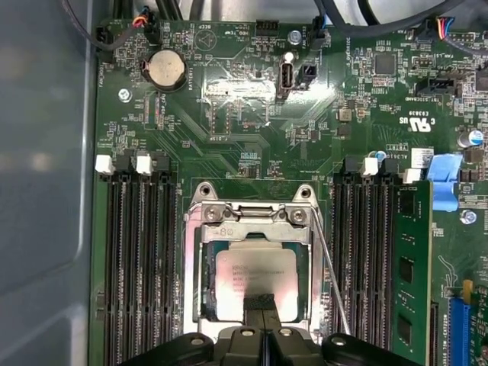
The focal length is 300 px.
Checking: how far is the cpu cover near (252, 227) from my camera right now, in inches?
6.4 in
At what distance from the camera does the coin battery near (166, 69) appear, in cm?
16.3 cm
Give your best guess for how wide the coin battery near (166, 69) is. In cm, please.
2.3 cm
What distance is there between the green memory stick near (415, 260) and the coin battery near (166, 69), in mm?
161 mm
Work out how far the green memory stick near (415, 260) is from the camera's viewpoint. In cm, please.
14.5 cm
